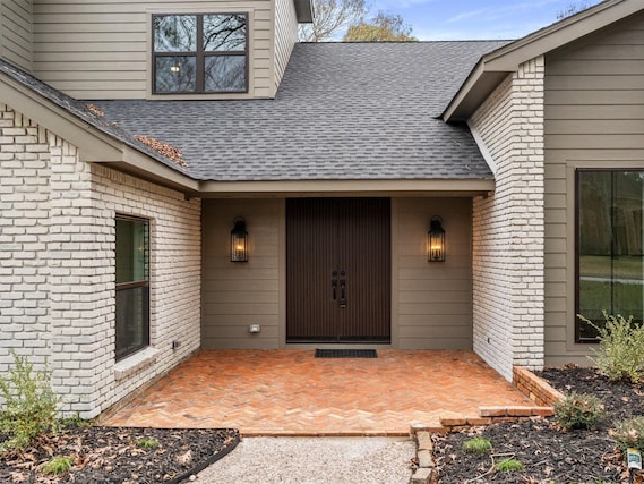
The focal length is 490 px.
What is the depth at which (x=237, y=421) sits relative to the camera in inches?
184

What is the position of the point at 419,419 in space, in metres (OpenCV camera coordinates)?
(0.92, 1.67, 4.57)

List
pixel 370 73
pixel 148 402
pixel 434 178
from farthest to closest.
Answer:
1. pixel 370 73
2. pixel 434 178
3. pixel 148 402

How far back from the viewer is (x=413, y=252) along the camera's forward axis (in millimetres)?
7704

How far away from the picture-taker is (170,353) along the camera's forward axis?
6.44 metres

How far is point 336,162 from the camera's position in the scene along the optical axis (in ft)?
22.5

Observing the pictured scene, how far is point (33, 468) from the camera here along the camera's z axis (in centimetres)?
361

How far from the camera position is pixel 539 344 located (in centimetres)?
555

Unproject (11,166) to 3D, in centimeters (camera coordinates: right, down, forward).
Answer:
(-287, -70, 459)

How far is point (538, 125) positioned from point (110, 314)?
5059 mm

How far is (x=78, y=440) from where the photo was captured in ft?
13.3

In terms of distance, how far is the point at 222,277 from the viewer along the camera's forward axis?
7807 mm

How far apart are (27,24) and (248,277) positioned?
6040 millimetres

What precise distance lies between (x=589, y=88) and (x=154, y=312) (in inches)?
230

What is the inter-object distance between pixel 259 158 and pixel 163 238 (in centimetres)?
185

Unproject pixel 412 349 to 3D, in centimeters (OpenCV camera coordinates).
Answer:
(142, 169, 764)

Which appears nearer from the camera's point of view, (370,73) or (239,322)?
(239,322)

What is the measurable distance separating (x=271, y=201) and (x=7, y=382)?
169 inches

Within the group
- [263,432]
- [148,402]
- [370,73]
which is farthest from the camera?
[370,73]

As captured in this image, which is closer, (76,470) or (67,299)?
(76,470)

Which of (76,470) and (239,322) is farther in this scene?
(239,322)

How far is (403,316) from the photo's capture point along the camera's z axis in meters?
7.69

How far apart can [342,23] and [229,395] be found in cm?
1533
